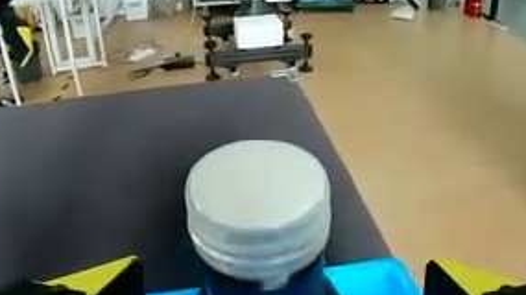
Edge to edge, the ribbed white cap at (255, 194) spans 37 millimeters.
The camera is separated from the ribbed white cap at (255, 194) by 99 millimeters.
